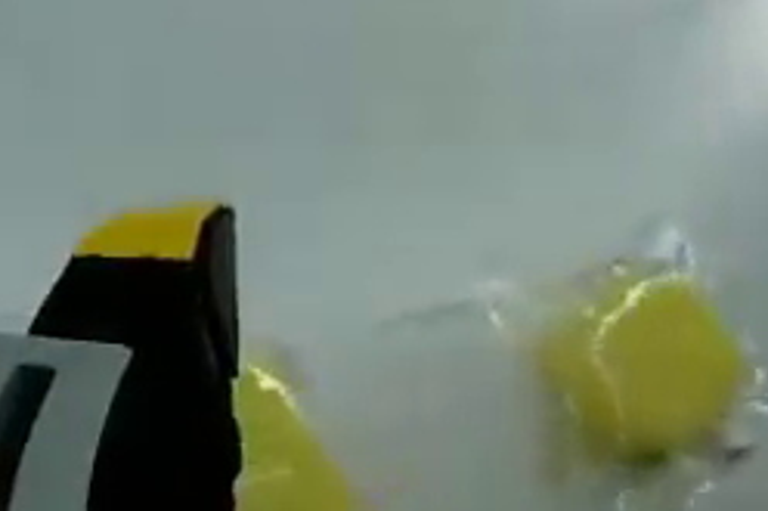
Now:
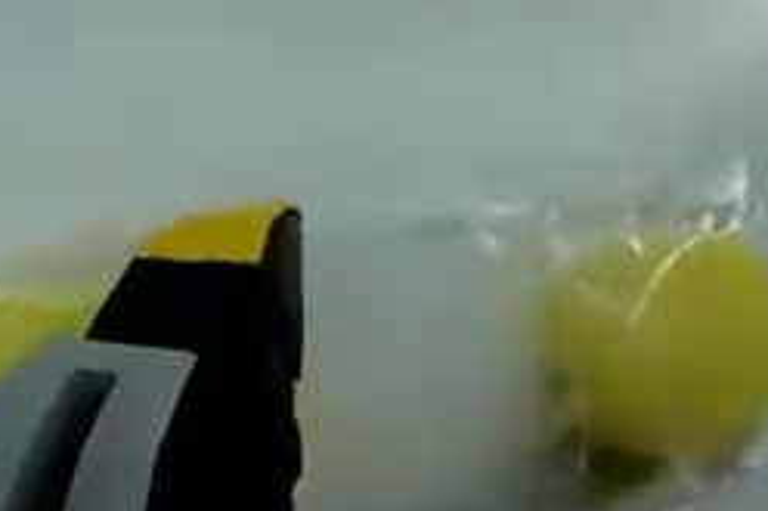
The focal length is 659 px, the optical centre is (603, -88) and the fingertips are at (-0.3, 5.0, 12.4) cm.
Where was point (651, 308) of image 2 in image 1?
[610, 342]
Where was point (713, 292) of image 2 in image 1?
[662, 322]
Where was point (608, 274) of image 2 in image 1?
[575, 322]
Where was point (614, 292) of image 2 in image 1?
[580, 335]
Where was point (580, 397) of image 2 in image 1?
[574, 420]
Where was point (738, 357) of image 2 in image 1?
[692, 364]
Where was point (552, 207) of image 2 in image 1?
[533, 284]
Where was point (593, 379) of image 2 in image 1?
[580, 404]
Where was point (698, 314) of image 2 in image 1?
[649, 335]
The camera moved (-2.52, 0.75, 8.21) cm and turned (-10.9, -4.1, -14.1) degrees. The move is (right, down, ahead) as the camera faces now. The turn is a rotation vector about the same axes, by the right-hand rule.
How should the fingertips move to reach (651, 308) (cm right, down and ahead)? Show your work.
In image 1: (610, 342)
Lens distortion: too large to triangulate
Depth by eye ~ 15.4 cm
Right of the camera ~ 1.3 cm
Down from the camera ~ 10.7 cm
From the fingertips = (right, down, depth) - fingertips = (1.3, 10.7, 15.4) - (-0.3, 5.0, 12.4) = (1.6, 5.7, 3.0) cm
Between the fingers? no
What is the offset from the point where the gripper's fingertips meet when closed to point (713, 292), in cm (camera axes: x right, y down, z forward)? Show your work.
In image 1: (662, 322)
Lens distortion: too large to triangulate
Depth by eye ~ 16.9 cm
Right of the camera ~ 3.3 cm
Down from the camera ~ 11.2 cm
From the fingertips = (right, down, depth) - fingertips = (3.3, 11.2, 16.9) - (-0.3, 5.0, 12.4) = (3.6, 6.2, 4.5) cm
Between the fingers? no
